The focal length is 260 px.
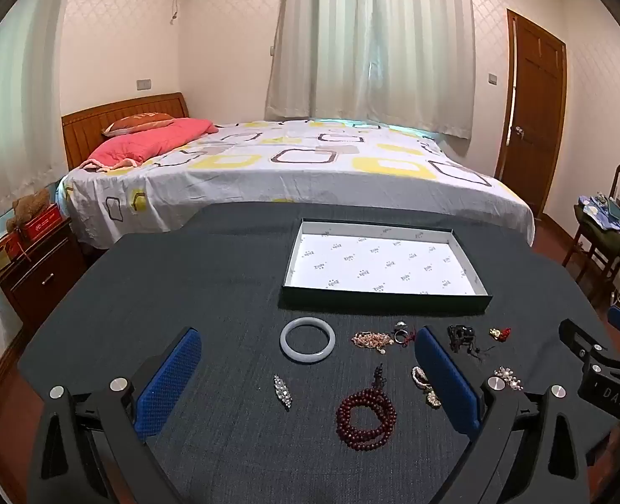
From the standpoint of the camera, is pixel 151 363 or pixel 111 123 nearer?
pixel 151 363

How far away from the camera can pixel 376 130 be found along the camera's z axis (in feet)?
5.28

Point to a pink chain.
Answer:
(371, 339)

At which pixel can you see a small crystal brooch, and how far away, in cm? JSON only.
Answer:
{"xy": [282, 392], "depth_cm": 25.3}

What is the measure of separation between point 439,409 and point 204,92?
2.52m

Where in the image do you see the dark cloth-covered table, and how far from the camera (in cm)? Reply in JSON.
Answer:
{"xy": [233, 280], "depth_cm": 41.3}

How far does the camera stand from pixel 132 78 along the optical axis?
1250 mm

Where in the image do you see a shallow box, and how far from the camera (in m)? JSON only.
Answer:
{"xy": [386, 294], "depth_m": 0.338}

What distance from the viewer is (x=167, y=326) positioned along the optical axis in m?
0.32

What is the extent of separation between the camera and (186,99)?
73.74 inches

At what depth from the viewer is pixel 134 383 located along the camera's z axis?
61 millimetres

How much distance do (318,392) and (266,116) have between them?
84.20 inches

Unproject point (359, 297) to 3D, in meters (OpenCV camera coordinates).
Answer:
(0.068, 0.062, 0.346)

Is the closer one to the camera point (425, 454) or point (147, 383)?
point (147, 383)

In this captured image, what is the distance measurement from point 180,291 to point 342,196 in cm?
49.3

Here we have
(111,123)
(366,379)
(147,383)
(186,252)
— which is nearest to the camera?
(147,383)

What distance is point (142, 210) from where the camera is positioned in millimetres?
798

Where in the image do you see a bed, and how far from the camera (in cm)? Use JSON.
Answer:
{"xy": [292, 171], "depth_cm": 71.5}

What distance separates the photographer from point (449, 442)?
0.615 ft

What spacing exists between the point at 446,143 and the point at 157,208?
82.42 inches

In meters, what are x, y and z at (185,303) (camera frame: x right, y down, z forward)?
(-0.193, 0.079, 0.363)

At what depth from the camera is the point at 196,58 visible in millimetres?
1649

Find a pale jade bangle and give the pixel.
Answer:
(307, 339)
